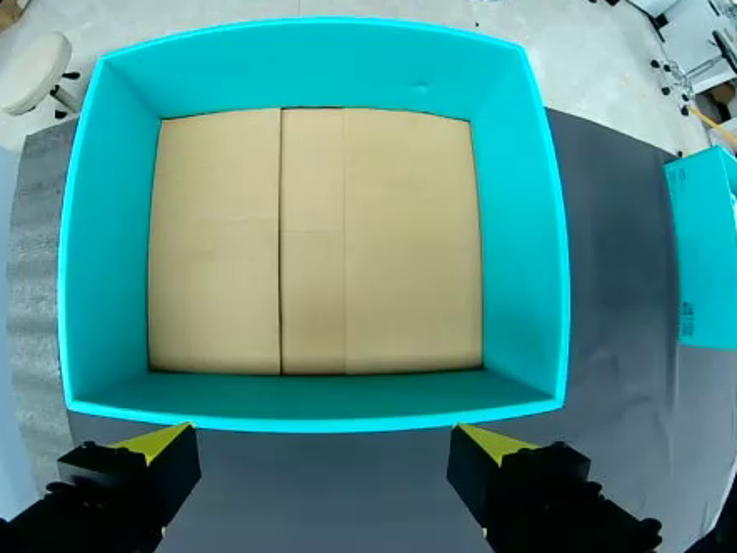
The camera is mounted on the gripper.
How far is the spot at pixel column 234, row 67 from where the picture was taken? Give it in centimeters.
~26.2 cm
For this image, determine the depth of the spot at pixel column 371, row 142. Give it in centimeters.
~35.4 cm
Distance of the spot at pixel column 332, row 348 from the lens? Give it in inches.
~13.1 in
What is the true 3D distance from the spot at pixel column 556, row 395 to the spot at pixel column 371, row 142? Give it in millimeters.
~294 mm
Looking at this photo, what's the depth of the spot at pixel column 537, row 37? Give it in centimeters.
~41.4 cm
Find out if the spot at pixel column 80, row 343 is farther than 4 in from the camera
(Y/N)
Y
